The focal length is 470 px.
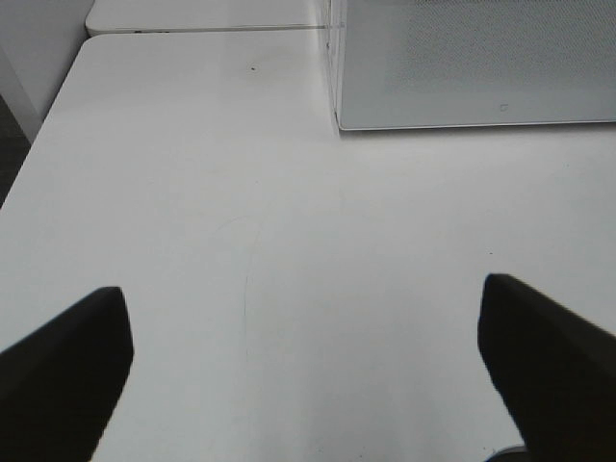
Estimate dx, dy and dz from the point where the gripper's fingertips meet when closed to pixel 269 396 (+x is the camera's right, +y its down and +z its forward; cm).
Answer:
(-2.7, 10.6, 23.3)

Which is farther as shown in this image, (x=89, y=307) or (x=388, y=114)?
(x=388, y=114)

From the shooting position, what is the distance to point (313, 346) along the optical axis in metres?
0.379

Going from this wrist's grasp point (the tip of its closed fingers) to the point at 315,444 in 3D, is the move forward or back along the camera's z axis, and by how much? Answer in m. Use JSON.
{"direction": "forward", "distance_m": 0.211}

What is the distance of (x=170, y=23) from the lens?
72.6cm

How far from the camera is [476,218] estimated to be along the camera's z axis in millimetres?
460

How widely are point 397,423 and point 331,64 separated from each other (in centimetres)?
40.3

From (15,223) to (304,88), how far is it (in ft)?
1.174

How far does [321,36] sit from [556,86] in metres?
0.330

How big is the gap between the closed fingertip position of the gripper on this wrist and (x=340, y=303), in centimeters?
28.8

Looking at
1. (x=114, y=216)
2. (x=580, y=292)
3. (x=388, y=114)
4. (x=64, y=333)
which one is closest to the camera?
(x=64, y=333)

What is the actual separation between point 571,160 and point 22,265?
553 millimetres

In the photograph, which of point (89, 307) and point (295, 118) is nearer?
point (89, 307)

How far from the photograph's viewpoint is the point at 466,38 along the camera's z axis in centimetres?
45.3

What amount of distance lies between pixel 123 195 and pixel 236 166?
0.392 feet

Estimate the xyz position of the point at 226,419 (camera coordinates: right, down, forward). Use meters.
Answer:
(-0.057, 0.150, 0.344)

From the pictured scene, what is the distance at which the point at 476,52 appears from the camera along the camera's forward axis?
464 mm

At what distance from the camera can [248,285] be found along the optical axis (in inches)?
16.40

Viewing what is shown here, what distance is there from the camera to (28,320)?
0.399 metres

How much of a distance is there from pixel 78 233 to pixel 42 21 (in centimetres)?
32.6

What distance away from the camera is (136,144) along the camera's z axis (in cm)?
54.5

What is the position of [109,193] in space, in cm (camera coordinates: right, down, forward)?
(-20.4, -1.7, 49.4)

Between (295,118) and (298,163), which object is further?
(295,118)

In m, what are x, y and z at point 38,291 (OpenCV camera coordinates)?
(-0.233, 0.071, 0.418)

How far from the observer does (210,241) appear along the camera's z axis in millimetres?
450

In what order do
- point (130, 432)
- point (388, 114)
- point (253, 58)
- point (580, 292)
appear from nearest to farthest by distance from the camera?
point (130, 432), point (580, 292), point (388, 114), point (253, 58)

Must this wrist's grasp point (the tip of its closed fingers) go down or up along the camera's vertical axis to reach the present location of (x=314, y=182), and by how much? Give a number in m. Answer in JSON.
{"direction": "up", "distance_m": 0.061}
